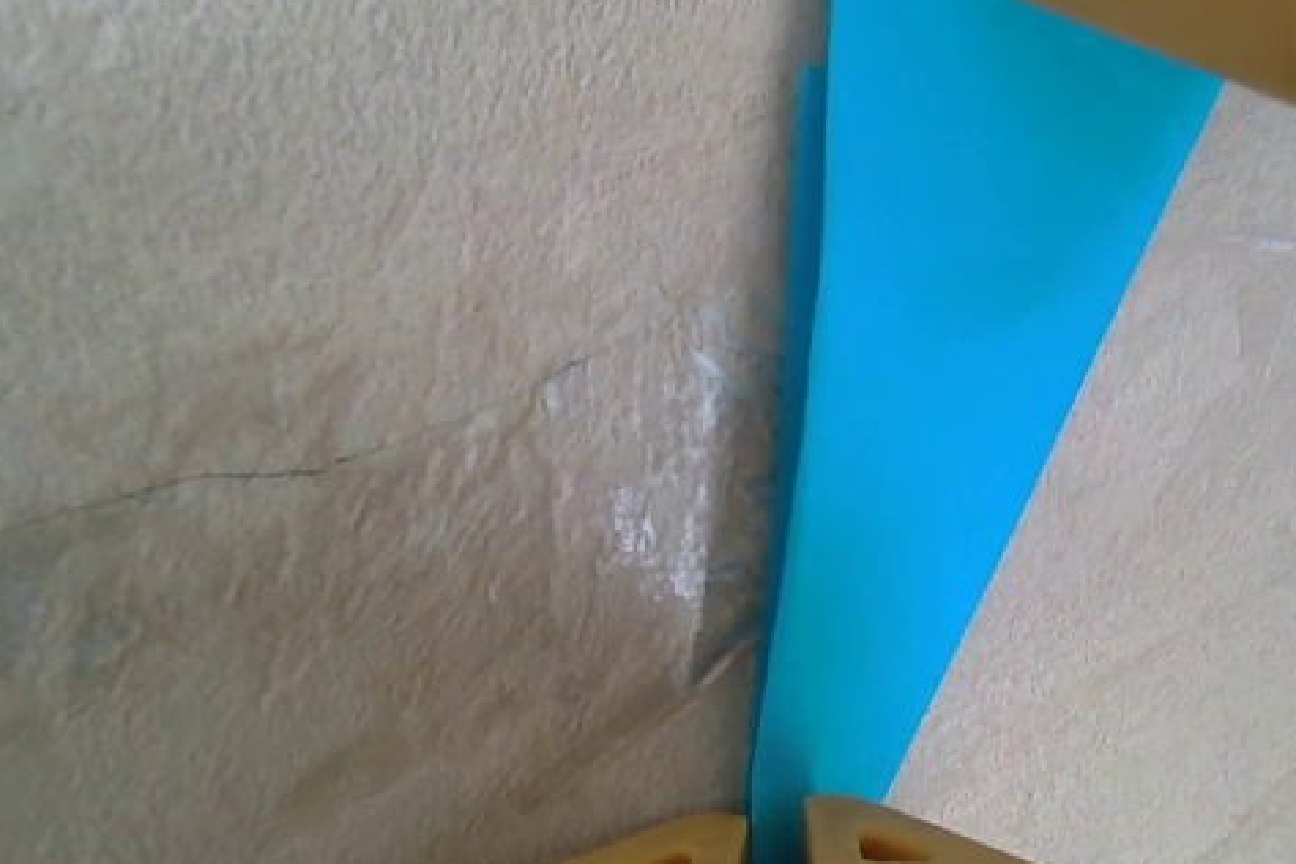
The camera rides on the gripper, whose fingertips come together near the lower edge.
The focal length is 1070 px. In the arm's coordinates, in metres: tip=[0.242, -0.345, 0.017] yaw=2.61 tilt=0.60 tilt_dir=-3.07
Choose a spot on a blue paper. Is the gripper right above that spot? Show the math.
Blue paper: pixel (1002, 157)
Where the gripper would land: (766, 846)
Offset right in the picture ≈ 0.021 m
Offset up in the picture ≈ 0.060 m
Picture right, in the arm's axes = (cos(yaw), sin(yaw)) = (cos(2.61), sin(2.61)) = (-0.862, 0.507)
Picture up, in the arm's axes = (-sin(yaw), cos(yaw)) = (-0.507, -0.862)
Move = offset right × picture right + offset up × picture up = 0.021 × (-0.862, 0.507) + 0.060 × (-0.507, -0.862) = (-0.049, -0.041) m
Target = tip + move = (0.242, -0.345) + (-0.049, -0.041) = (0.193, -0.386) m
Length of the move = √((-0.049)² + (-0.041)²) = 0.064 m
Lined up (within 0.02 m)? 0.064 ≥ 0.02, so no
